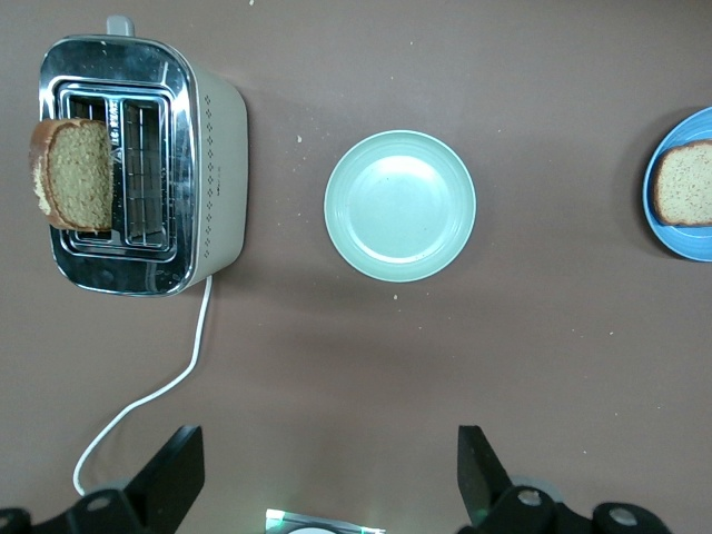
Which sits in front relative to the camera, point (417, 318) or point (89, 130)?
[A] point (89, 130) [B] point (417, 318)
[A]
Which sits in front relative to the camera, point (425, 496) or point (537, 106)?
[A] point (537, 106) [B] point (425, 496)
[A]
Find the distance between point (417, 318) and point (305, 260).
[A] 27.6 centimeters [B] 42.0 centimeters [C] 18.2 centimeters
[C]
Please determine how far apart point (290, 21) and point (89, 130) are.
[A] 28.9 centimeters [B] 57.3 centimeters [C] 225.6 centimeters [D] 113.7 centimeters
[A]
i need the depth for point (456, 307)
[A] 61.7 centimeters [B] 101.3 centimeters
[A]
